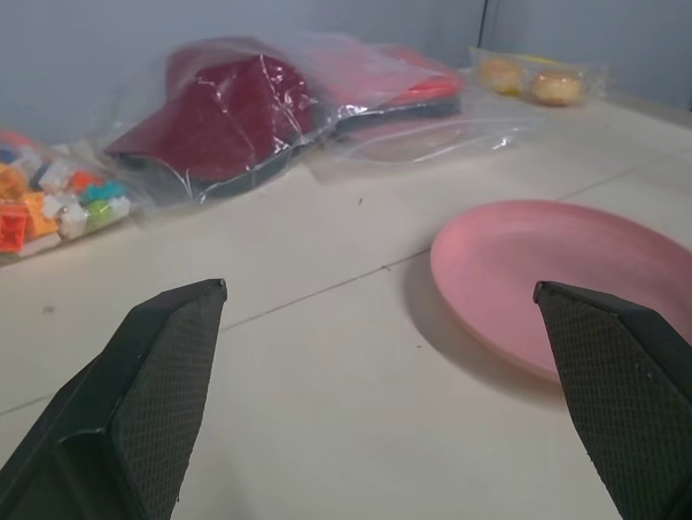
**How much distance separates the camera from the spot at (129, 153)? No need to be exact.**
0.46 m

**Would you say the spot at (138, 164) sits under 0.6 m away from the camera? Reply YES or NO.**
YES

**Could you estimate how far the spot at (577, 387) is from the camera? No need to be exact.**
0.09 m

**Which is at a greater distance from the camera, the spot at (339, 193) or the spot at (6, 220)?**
the spot at (339, 193)

